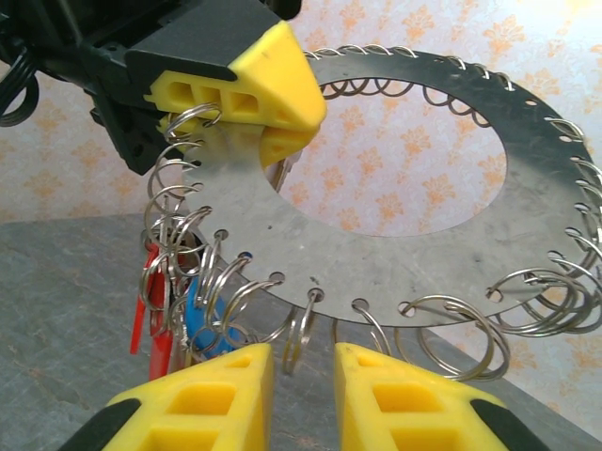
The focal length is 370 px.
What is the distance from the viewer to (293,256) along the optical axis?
4.05 inches

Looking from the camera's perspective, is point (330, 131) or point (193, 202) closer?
point (193, 202)

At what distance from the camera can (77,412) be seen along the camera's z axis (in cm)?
32.7

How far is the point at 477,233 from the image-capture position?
10.6cm

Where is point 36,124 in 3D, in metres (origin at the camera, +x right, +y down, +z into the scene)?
(-0.448, -0.164, 0.607)

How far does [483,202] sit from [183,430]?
23.65 inches

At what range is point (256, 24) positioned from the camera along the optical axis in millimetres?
136

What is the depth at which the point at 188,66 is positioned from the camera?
0.123 meters

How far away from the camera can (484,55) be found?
0.556 m

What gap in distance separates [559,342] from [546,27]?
1.451 ft

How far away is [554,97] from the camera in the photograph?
0.505 metres

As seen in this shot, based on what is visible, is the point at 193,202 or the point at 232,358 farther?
the point at 193,202

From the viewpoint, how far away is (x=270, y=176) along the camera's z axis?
155 millimetres

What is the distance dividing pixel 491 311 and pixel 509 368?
22.91 inches

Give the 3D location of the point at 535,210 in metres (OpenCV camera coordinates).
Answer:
(0.069, -0.003, 0.109)

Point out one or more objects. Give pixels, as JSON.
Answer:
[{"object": "blue tag", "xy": [196, 319]}]

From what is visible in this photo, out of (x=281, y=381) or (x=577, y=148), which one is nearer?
(x=577, y=148)

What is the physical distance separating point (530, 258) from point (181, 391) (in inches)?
3.67
